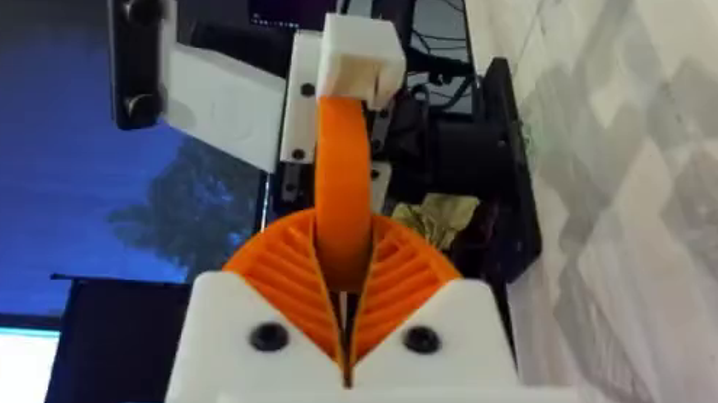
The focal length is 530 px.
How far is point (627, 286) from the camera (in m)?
0.29
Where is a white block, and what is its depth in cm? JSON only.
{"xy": [359, 54], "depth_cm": 21.8}
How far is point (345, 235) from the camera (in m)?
0.18
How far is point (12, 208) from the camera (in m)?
2.37
